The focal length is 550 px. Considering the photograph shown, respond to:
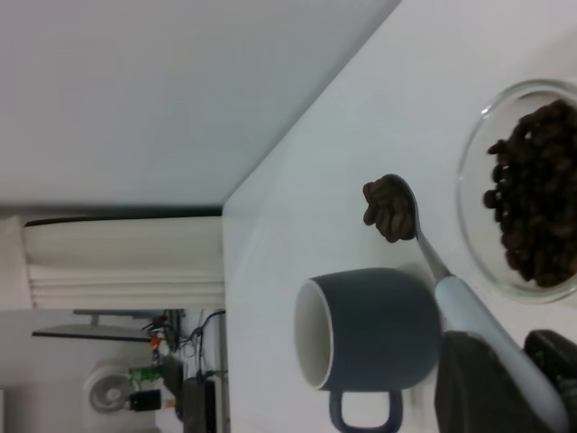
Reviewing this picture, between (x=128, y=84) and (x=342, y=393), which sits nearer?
(x=342, y=393)

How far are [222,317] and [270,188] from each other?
2.244 ft

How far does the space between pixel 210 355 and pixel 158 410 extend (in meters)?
1.076

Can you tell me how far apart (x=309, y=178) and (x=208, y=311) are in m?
0.878

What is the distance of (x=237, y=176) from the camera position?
0.834 metres

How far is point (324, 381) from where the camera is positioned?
0.366m

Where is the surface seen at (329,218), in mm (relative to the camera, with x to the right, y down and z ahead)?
(47, -3, 559)

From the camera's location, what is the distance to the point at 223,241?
0.982m

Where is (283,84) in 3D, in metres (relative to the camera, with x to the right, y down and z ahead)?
(0.000, -0.140, 0.562)

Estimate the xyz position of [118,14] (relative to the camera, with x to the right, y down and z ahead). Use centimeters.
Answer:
(-13.2, -16.5, 44.2)

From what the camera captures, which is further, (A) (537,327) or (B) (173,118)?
(B) (173,118)

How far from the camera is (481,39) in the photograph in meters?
0.349

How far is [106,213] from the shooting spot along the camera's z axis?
100.9cm

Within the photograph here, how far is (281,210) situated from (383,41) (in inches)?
11.13

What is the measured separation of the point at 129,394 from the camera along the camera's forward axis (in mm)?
2465

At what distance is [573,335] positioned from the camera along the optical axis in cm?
28.5

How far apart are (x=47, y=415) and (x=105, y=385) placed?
11.74 inches

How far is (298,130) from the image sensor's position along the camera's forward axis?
642 millimetres

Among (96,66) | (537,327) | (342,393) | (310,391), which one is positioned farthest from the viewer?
(310,391)

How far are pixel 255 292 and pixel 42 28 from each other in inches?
18.06

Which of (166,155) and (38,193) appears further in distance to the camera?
(38,193)

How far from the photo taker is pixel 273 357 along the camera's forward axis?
720 mm

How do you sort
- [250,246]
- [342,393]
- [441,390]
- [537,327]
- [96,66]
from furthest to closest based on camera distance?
1. [250,246]
2. [96,66]
3. [342,393]
4. [537,327]
5. [441,390]
